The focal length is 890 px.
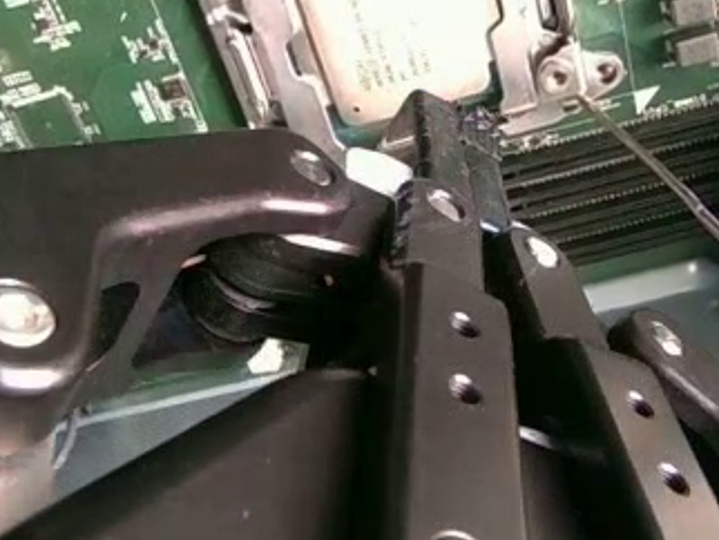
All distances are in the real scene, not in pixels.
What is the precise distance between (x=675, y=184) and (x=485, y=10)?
0.07 meters

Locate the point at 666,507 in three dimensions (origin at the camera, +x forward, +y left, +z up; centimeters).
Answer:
(8.1, -2.8, -2.1)

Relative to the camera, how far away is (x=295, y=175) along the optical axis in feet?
0.36

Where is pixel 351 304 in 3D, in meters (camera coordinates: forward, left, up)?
(0.115, 0.001, -0.004)

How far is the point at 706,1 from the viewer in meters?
0.20

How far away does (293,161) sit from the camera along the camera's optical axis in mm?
112

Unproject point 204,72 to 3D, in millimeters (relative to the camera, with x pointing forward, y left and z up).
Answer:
(217, 39, 49)

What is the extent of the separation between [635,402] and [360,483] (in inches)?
1.39

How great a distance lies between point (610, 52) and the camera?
213 millimetres

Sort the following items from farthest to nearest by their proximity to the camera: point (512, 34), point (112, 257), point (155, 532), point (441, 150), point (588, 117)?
point (588, 117), point (512, 34), point (441, 150), point (112, 257), point (155, 532)

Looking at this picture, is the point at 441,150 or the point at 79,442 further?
the point at 79,442

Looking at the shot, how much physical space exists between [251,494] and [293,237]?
42 mm

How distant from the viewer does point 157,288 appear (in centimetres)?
9.8

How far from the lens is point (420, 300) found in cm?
9.5

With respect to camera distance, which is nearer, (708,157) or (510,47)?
(510,47)

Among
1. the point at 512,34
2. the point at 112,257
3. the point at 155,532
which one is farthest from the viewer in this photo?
the point at 512,34

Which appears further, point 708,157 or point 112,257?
point 708,157

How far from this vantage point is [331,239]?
0.11m

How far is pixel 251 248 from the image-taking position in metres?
0.11

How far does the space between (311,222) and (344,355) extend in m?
0.02

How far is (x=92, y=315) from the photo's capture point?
7.6 centimetres

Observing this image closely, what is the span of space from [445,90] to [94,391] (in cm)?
13.7

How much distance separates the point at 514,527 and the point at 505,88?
0.15 metres
